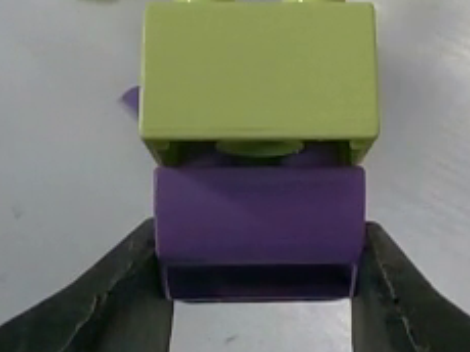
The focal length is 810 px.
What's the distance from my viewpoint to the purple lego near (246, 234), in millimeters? 122 mm.
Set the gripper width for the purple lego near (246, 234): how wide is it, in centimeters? 3.2 cm.
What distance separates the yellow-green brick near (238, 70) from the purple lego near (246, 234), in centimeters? 2.8 cm.
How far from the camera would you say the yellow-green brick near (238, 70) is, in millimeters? 107 mm.
